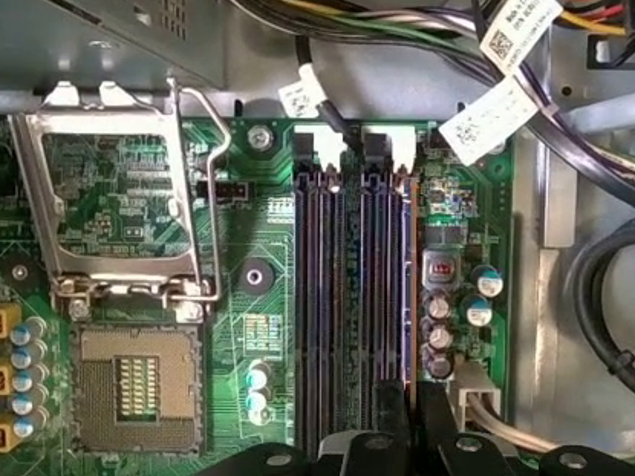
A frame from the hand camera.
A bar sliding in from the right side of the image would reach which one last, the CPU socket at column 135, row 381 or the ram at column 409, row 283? The CPU socket.
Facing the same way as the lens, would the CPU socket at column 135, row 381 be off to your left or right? Left.
